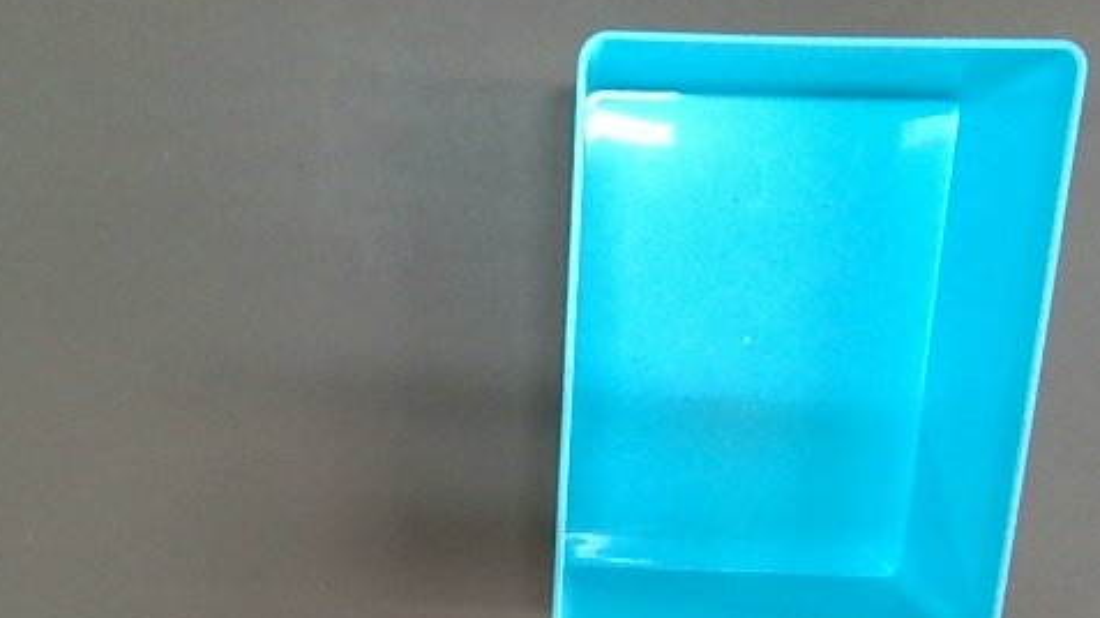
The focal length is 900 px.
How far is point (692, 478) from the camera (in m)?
0.568
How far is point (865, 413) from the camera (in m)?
0.554
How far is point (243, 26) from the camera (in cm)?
52.9
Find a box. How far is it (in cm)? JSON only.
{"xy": [990, 365], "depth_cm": 47.9}
